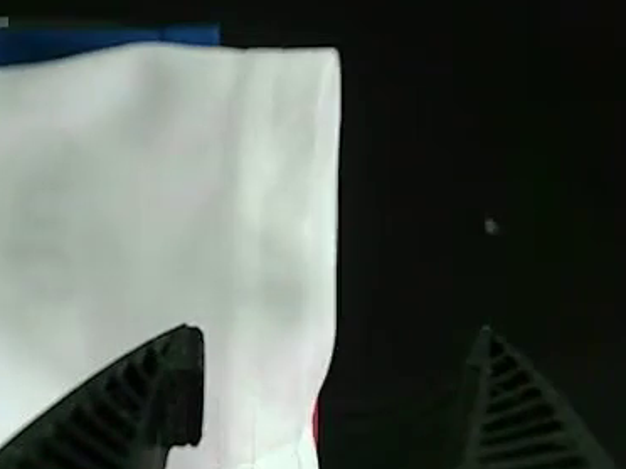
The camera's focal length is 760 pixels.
camera to the black table cover near (541,83) longer than camera to pixel (345,426)? True or false?
True

Tell me how far into the scene pixel (64,189) sits, measured from the camera.
Roughly 25.9 centimeters

Pixel (569,380) — depth?
Roughly 32.8 centimeters

Report the point-to-point distance between pixel (581,49) and the black table cover near (541,83).
Roughly 3.0 centimeters

How much distance separates the camera from pixel (285,291)?
Roughly 26.9 centimeters

i need the depth for pixel (456,175)
Roughly 32.5 centimeters

What distance is pixel (423,157) from the camera at?
Roughly 32.1 centimeters

